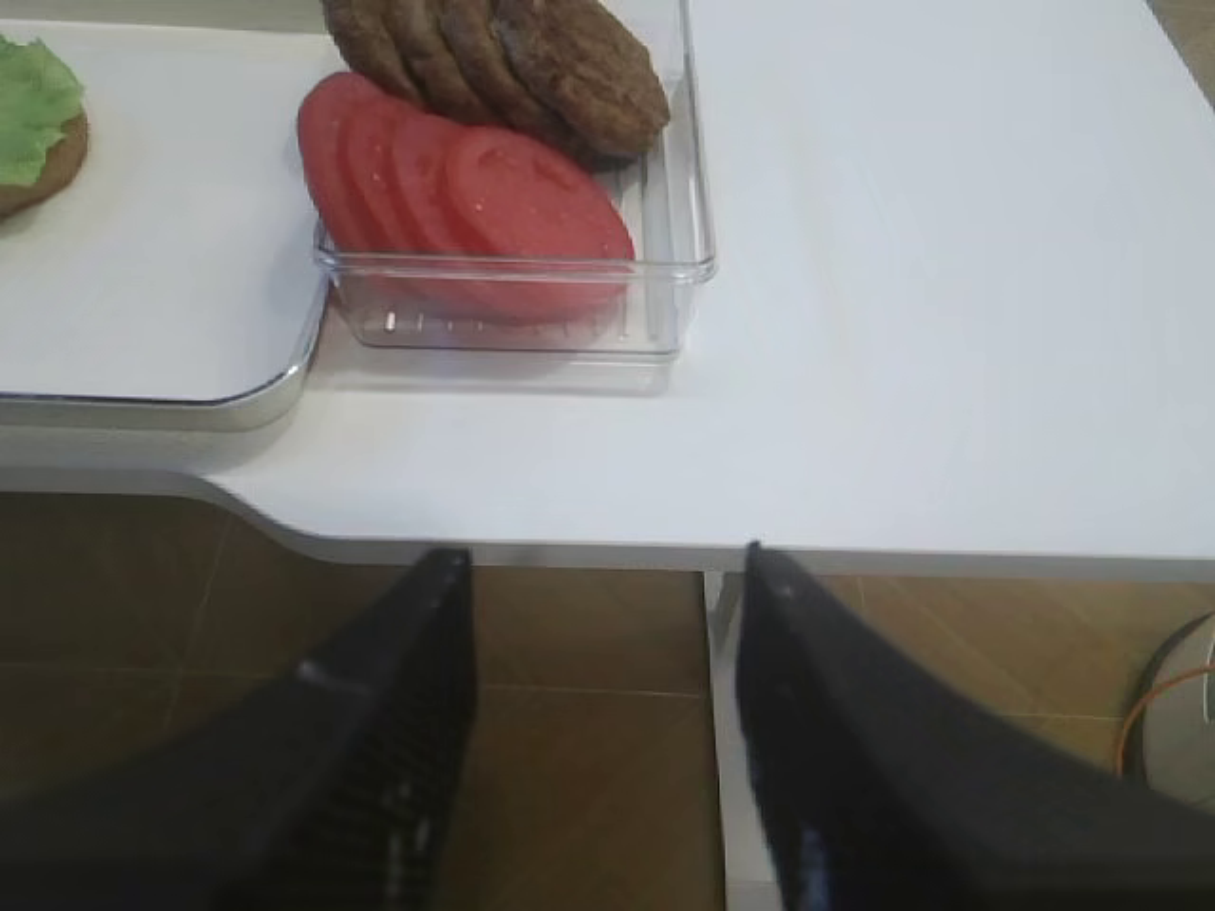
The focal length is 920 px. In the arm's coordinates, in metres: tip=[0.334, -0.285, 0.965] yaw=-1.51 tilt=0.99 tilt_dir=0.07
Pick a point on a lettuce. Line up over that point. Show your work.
Lettuce: at (40, 90)
Going straight down, the gripper lands at: (611, 887)
Gap right in the picture ≈ -0.234 m
Gap up in the picture ≈ 0.290 m
Picture right, in the arm's axes = (cos(yaw), sin(yaw)) = (cos(-1.51), sin(-1.51)) = (0.061, -0.998)
Picture up, in the arm's axes = (-sin(yaw), cos(yaw)) = (0.998, 0.061)
Move = gap right × picture right + gap up × picture up = -0.234 × (0.061, -0.998) + 0.290 × (0.998, 0.061) = (0.275, 0.251) m
New position = tip + move = (0.334, -0.285) + (0.275, 0.251) = (0.609, -0.034) m
Distance to move = √(0.275² + 0.251²) = 0.372 m
Lined up before the move (within 0.02 m)? 0.372 ≥ 0.02, so no
